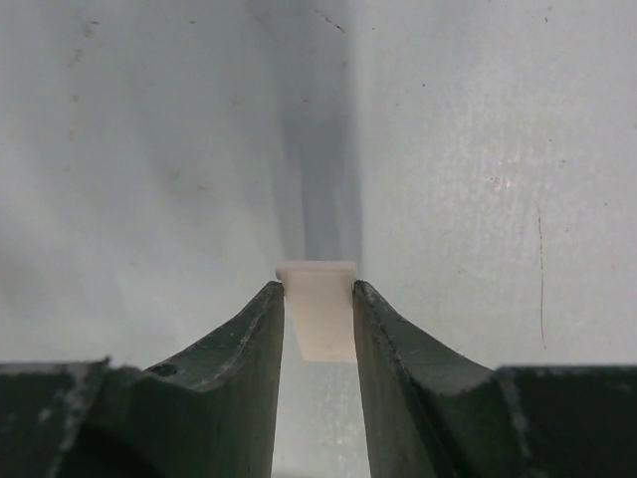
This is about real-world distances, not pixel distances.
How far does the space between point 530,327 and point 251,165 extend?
0.449 ft

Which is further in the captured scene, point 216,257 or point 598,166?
point 216,257

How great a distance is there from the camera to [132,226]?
0.186m

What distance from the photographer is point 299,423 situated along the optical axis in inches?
8.83

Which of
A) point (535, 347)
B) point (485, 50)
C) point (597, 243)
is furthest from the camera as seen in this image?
point (535, 347)

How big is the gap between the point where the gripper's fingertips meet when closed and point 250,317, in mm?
45

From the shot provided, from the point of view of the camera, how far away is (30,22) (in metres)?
0.155

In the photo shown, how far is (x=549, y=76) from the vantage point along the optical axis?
0.143 m

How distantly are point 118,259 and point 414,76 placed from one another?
14.8cm

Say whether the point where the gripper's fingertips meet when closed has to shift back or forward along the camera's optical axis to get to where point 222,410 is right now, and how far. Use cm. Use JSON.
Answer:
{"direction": "back", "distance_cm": 9.3}

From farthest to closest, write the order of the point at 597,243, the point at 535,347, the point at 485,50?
1. the point at 535,347
2. the point at 597,243
3. the point at 485,50

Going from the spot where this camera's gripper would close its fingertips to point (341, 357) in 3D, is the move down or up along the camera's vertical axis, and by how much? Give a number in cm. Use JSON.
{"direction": "down", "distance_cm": 3.0}

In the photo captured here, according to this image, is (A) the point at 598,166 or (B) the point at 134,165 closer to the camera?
(A) the point at 598,166

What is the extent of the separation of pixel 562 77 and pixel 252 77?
0.350 feet

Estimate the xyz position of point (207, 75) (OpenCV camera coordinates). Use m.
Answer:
(-0.040, -0.060, 0.156)

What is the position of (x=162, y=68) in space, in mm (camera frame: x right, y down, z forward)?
(-57, -63, 157)

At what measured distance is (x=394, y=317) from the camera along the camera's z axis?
0.108m

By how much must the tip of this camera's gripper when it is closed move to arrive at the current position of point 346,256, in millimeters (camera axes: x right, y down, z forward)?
(12, -10, 31)

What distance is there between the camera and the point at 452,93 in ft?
0.488

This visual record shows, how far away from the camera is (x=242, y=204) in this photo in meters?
0.176

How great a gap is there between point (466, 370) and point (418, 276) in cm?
10.8

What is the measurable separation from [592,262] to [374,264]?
8.6cm

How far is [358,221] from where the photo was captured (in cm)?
17.3

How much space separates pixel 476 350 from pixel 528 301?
32 millimetres

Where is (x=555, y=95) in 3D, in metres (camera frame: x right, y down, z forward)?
(0.081, -0.049, 0.145)

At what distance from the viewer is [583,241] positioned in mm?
166

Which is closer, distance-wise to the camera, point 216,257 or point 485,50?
point 485,50
